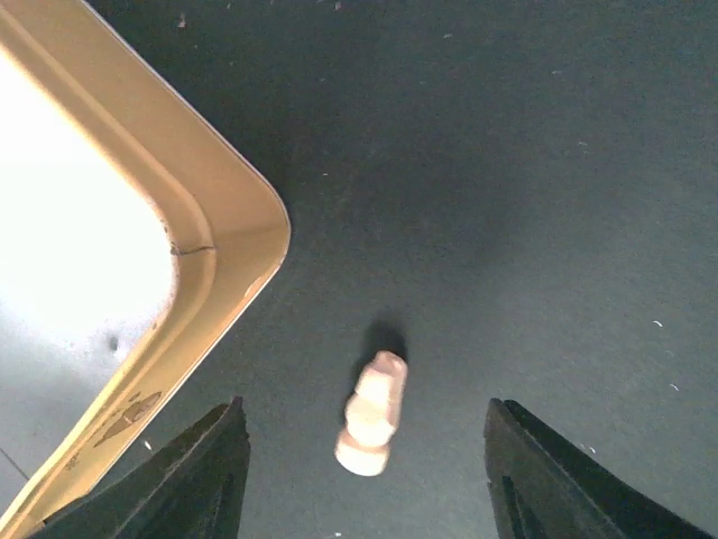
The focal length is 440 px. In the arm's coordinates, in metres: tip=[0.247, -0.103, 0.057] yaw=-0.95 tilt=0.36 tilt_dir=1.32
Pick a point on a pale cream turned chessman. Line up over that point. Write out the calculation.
Pale cream turned chessman: at (373, 412)
Going straight down, the gripper lands at: (403, 345)
Offset right in the picture ≈ -0.007 m
Offset up in the picture ≈ -0.018 m
Picture right, in the arm's axes = (cos(yaw), sin(yaw)) = (cos(-0.95), sin(-0.95)) = (0.582, -0.813)
Picture up, in the arm's axes = (-sin(yaw), cos(yaw)) = (0.813, 0.582)
Move = offset right · picture right + offset up · picture up = -0.007 · (0.582, -0.813) + (-0.018) · (0.813, 0.582) = (-0.019, -0.005) m
Target = tip + move = (0.247, -0.103) + (-0.019, -0.005) = (0.228, -0.108) m
Length of the move = √((-0.019)² + (-0.005)²) = 0.01965 m
Already lined up (within 0.02 m)? 0.01965 < 0.02, so yes
